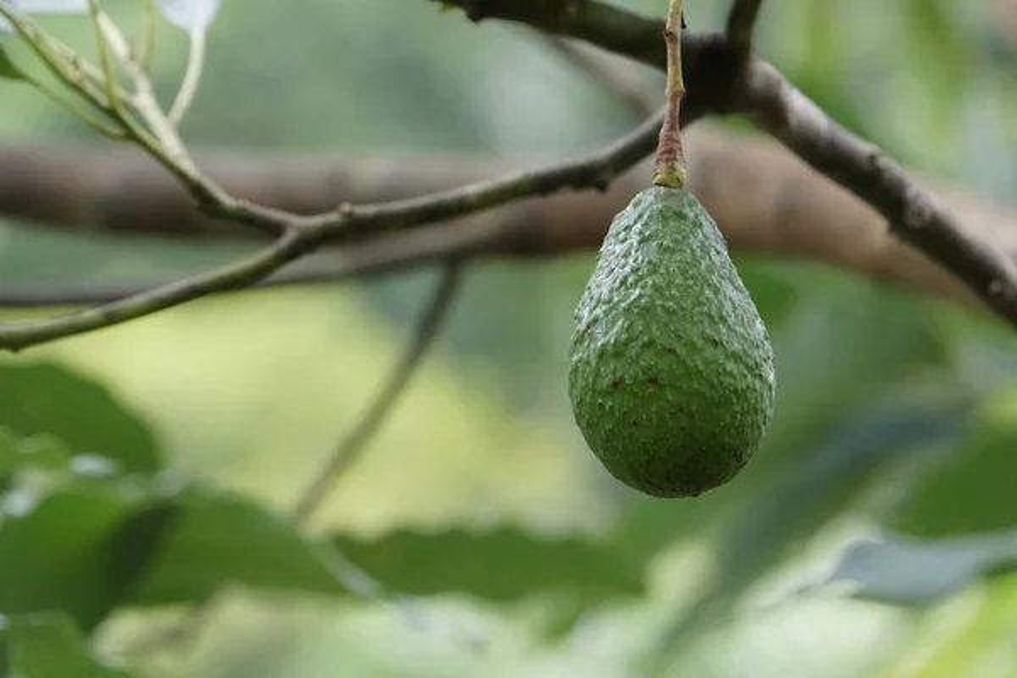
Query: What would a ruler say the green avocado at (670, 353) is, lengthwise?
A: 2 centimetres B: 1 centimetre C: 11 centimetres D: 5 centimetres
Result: C: 11 centimetres
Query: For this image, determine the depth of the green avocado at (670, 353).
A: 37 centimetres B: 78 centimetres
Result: B: 78 centimetres
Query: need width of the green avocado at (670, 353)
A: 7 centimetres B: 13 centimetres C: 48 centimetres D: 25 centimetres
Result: A: 7 centimetres
